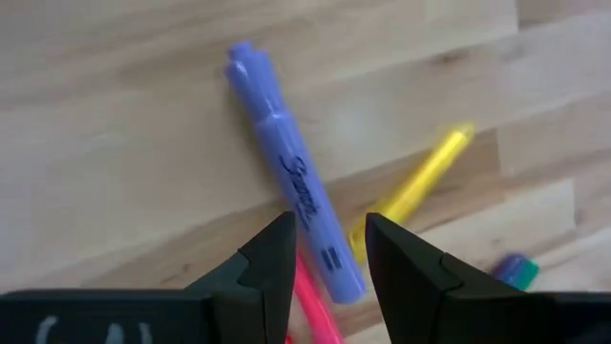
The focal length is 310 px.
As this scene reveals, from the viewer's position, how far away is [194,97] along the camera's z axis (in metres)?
0.126

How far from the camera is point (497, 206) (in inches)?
6.81

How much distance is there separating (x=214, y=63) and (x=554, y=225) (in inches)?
8.32

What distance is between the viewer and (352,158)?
0.147 metres

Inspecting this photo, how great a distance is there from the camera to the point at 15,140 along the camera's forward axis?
0.116m

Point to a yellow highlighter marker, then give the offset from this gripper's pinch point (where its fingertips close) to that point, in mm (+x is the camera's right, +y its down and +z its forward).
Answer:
(420,181), offset (45, -16, 40)

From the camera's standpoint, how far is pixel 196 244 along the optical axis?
14.0cm

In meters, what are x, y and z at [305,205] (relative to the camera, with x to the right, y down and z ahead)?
(-0.001, 0.013, 0.130)

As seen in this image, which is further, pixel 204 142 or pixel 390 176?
pixel 390 176

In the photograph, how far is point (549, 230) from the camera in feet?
0.609

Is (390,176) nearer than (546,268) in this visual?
Yes

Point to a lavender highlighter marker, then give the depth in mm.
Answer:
(291,177), 126 mm

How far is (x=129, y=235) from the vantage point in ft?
0.434

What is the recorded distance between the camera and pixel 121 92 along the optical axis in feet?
0.393

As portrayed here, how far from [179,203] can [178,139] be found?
0.027 meters

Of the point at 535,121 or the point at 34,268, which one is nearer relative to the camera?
the point at 34,268

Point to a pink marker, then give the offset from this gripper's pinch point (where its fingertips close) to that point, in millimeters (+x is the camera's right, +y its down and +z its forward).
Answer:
(310, 301), offset (-8, 43, 42)

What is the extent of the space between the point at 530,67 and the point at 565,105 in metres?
0.034

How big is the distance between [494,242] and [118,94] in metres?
0.204

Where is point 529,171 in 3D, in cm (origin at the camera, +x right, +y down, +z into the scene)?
(12.5, -0.2, 17.2)
